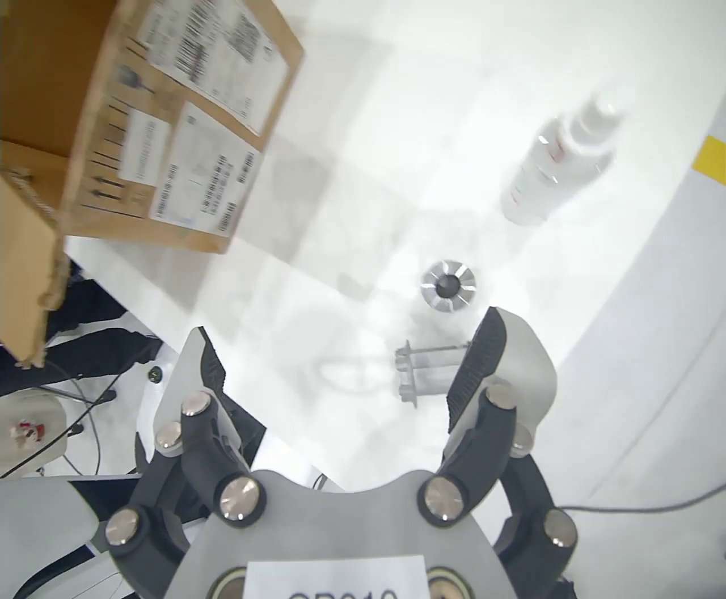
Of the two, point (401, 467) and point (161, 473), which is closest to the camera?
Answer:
point (161, 473)
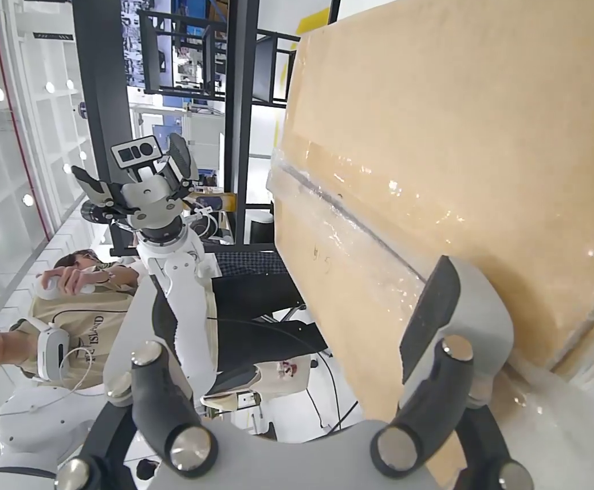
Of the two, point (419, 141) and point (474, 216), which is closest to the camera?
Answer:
point (474, 216)
